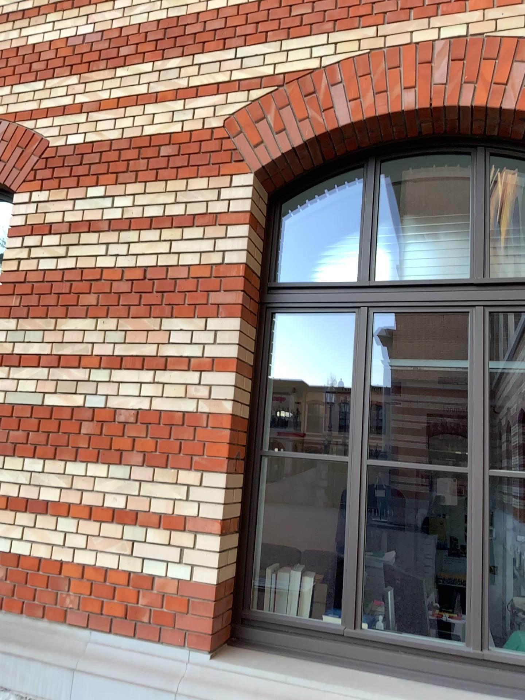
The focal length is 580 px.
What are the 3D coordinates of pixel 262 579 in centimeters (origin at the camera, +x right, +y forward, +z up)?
(1, 321, -131)

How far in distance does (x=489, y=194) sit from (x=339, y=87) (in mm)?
950

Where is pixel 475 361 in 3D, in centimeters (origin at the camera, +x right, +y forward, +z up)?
(102, 276, -9)

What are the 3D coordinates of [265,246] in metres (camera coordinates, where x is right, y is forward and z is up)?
(0.02, 3.18, 0.53)

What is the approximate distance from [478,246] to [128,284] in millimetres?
1829

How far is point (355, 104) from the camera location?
2.97 metres

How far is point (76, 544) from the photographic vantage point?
292cm

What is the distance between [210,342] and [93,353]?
0.69 meters

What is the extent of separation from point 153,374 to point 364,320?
3.68 ft

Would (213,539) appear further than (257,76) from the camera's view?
No

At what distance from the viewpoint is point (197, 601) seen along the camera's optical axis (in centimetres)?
268

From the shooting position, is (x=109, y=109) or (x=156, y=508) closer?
(x=156, y=508)

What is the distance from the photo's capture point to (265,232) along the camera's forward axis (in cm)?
319

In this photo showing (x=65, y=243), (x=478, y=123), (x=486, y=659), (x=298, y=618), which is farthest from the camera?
(x=65, y=243)

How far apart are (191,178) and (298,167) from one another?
1.95 feet

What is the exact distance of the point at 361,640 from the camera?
8.65 feet

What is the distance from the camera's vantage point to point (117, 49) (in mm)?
3561

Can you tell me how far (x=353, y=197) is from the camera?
3752mm

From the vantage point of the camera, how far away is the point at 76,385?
313 cm

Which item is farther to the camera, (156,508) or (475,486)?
(156,508)

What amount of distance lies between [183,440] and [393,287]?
1.31m

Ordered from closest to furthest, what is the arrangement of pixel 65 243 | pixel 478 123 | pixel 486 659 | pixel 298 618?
pixel 486 659
pixel 478 123
pixel 298 618
pixel 65 243

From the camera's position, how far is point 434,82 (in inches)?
113
